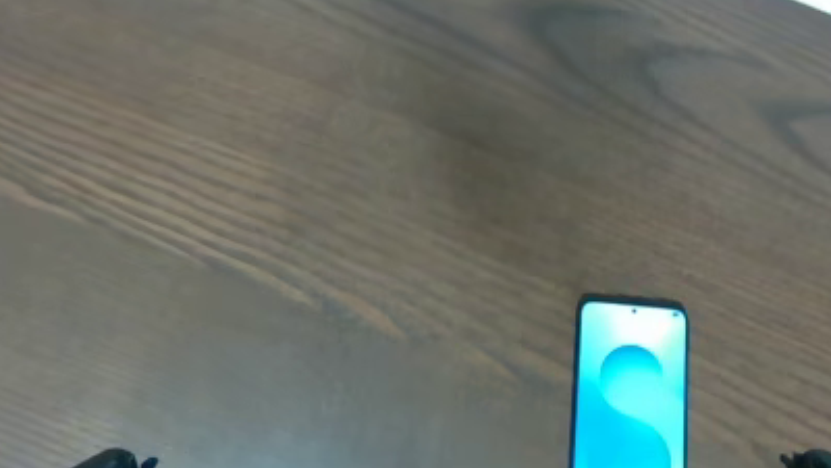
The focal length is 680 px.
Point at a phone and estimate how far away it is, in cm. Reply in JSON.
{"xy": [632, 331], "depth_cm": 44.6}
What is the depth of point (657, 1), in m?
0.513
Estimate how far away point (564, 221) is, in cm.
46.7
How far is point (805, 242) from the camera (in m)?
0.483
